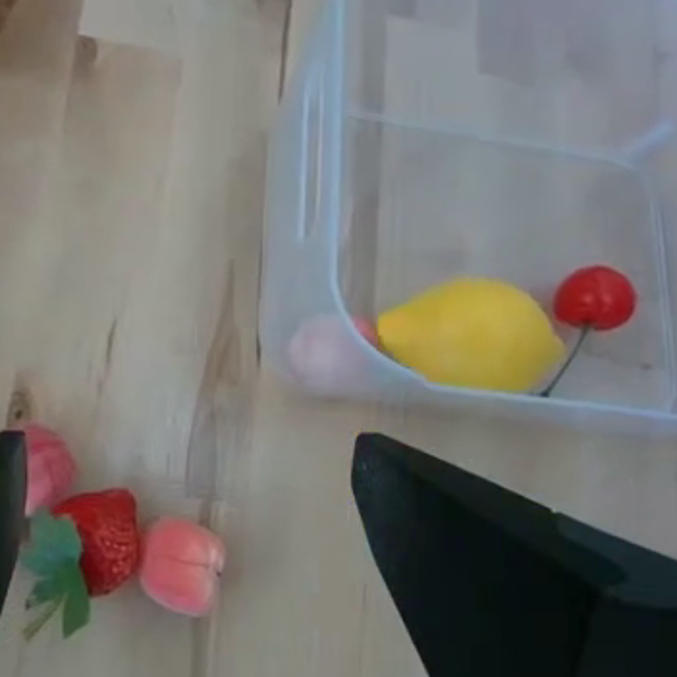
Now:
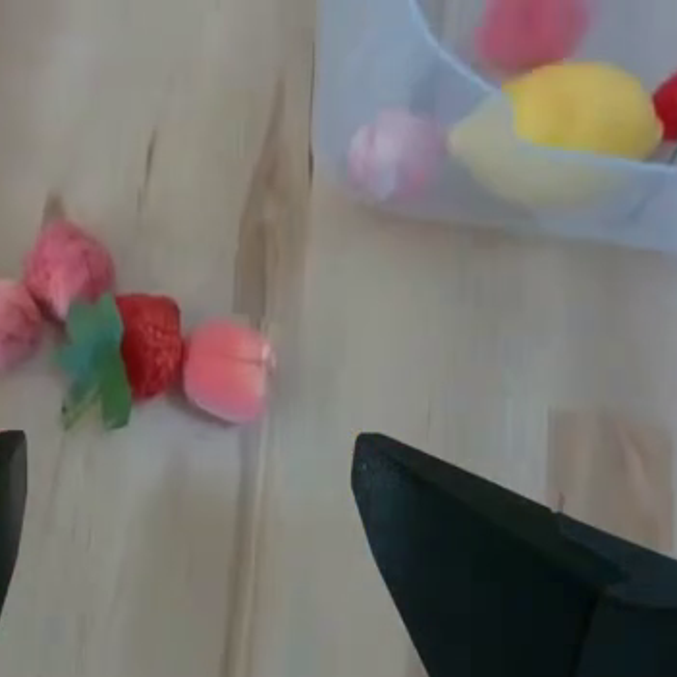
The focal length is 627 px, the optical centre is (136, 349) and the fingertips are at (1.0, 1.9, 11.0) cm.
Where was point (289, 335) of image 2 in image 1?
[239, 519]
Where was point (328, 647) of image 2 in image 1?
out of view
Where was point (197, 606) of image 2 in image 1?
out of view
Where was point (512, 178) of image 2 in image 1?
[434, 367]
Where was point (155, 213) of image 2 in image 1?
[113, 402]
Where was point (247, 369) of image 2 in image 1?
[197, 571]
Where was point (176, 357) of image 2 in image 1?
[132, 558]
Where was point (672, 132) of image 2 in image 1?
[575, 323]
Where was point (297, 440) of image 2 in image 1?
[244, 627]
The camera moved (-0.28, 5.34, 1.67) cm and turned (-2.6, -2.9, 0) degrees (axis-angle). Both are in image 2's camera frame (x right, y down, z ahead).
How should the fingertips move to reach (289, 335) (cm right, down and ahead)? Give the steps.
Match in image 1: (239, 519)
Lens distortion: small
Without the rotation = (239, 519) rotated by (2.6, 2.9, 0) degrees = (271, 490)
Disparity in y = 490 − 335 = 155 px
Pixels from centre = 490 − 349 = 141 px
Depth = (focal length × move down − pixels from centre × move ahead) / disparity = (627 × 5.34 − 141 × 1.67) / 155 = (3348.18 − 235.47) / 155 = 3112.71 / 155 = 20.1 cm
Right of the camera = (x − centre x) × depth / focal length = (289 − 136) × 20.1 / 627 = 4.9 cm
Down from the camera = (y − centre y) × depth / focal length = (335 − 349) × 20.1 / 627 = -0.4 cm
Offset = (right, down, depth) − fingertips = (4.9, -0.4, 20.1) − (1.0, 1.9, 11.0) = (3.9, -2.3, 9.1) cm
Between the fingers? no
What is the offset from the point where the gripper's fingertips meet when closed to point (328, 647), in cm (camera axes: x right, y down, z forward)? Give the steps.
Match in image 1: out of view, so can't triangulate
Depth ≈ 18.7 cm
Right of the camera = (x − centre x) × depth / focal length = (328 − 136) × 18.7 / 627 = 5.7 cm
Down from the camera = (y − centre y) × depth / focal length = (647 − 349) × 18.7 / 627 = 8.9 cm
Offset = (right, down, depth) − fingertips = (5.7, 8.9, 18.7) − (1.0, 1.9, 11.0) = (4.7, 7.0, 7.7) cm
Between the fingers? no
